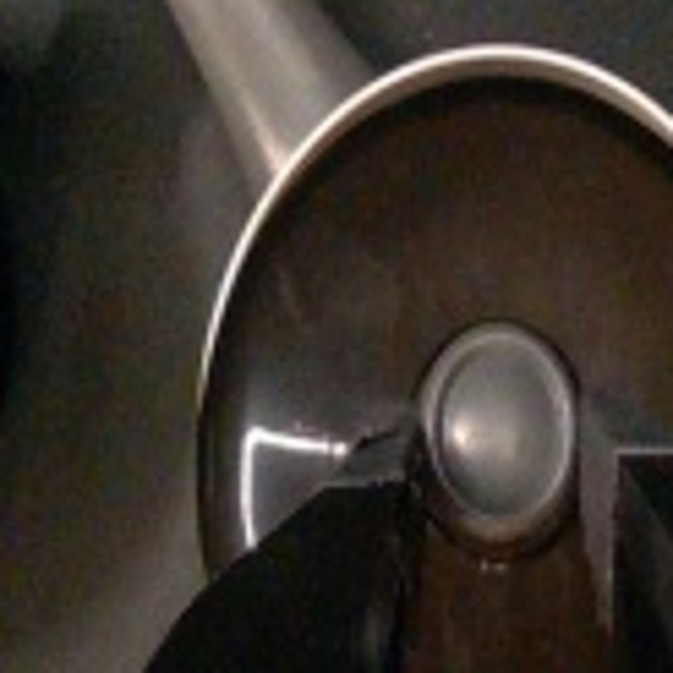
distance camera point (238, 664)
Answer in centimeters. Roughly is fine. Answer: 8 cm
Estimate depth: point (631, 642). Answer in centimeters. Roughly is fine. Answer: 11 cm
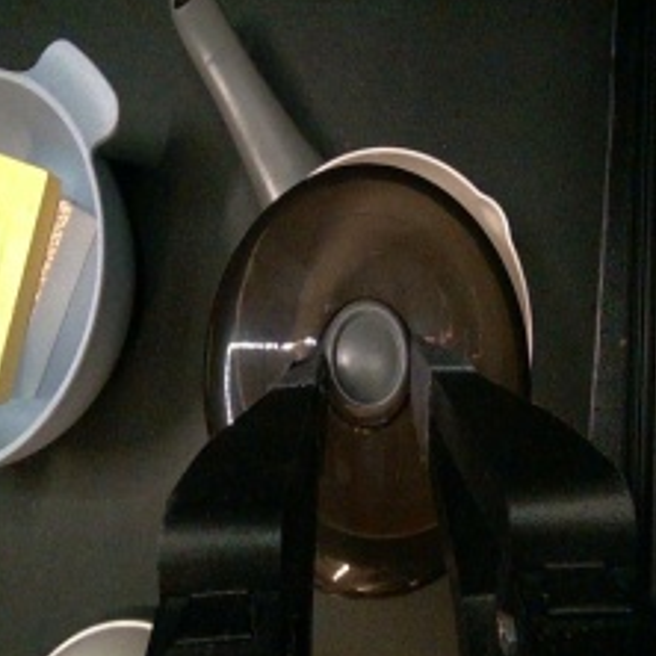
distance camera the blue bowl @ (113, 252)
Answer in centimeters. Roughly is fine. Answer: 21 cm
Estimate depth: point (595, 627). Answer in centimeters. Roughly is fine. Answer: 7 cm
